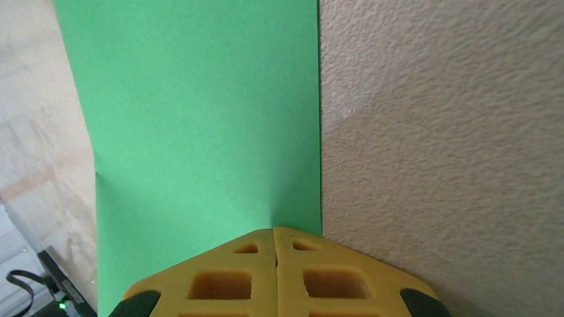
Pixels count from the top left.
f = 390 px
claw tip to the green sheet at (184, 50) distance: 52 mm
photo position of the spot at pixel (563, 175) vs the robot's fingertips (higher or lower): higher
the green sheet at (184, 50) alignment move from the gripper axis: 20 mm left, 47 mm up
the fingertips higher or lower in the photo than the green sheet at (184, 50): lower
